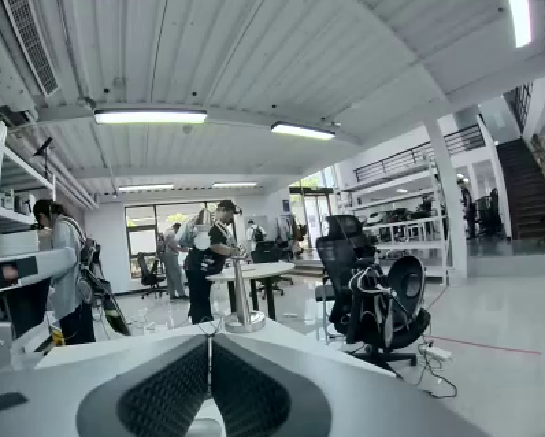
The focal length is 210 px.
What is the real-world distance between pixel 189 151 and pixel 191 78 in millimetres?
1848

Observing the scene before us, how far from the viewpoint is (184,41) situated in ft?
4.991

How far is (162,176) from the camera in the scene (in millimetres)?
3954

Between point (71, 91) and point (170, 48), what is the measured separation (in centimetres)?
121.0

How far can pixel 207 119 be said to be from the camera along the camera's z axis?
2.612 metres

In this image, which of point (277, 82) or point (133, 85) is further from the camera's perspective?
point (277, 82)

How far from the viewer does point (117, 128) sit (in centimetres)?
228.8

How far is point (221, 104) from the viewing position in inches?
105.24

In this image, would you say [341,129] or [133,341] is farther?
[341,129]

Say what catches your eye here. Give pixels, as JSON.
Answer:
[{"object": "round table", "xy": [248, 274]}, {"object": "office chair", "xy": [379, 297]}, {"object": "mouse", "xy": [199, 432]}]

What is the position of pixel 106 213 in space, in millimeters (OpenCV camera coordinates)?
(-3941, -183, 3927)

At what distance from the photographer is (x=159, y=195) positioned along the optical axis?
4.436 meters

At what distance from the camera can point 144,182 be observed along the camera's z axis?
4058 mm

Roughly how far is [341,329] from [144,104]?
3079mm

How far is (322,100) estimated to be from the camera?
3.164 meters

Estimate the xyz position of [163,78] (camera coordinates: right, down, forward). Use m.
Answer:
(-1.106, -1.604, 1.858)

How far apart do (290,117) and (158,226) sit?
12.091 feet

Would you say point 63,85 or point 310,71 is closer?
point 63,85
